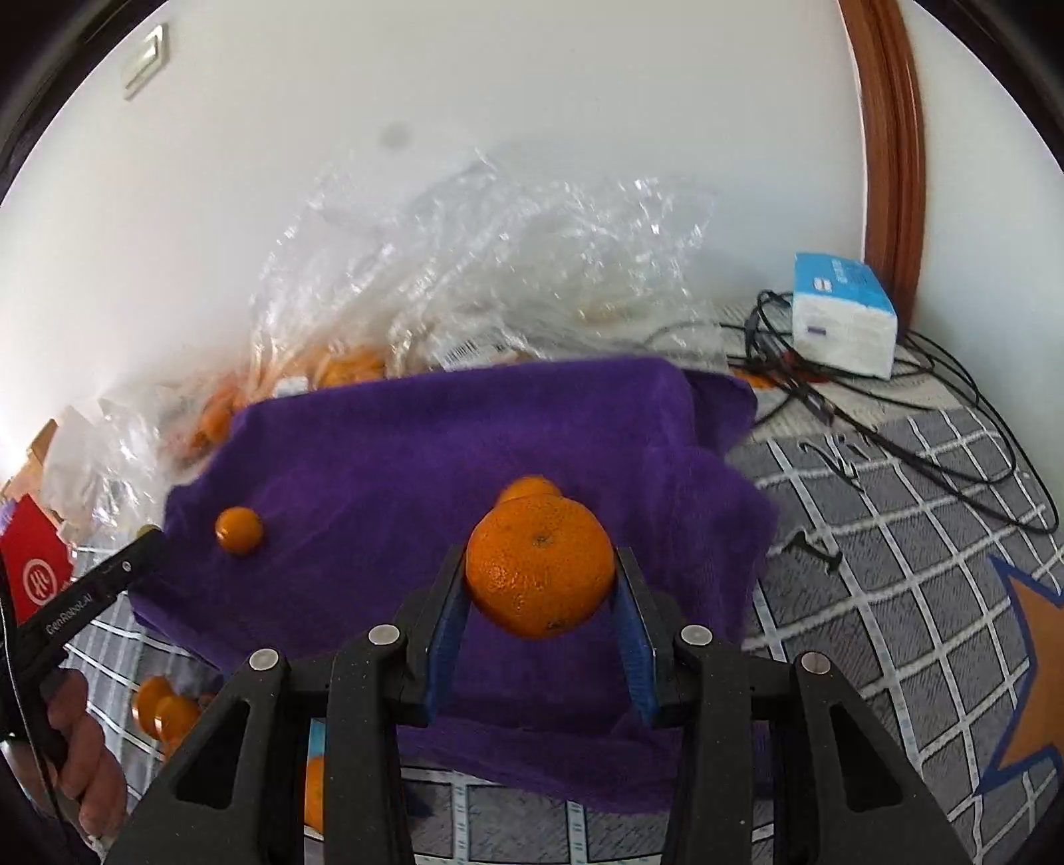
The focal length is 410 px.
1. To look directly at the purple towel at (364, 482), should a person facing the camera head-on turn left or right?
right
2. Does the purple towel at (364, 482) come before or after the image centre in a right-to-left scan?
after
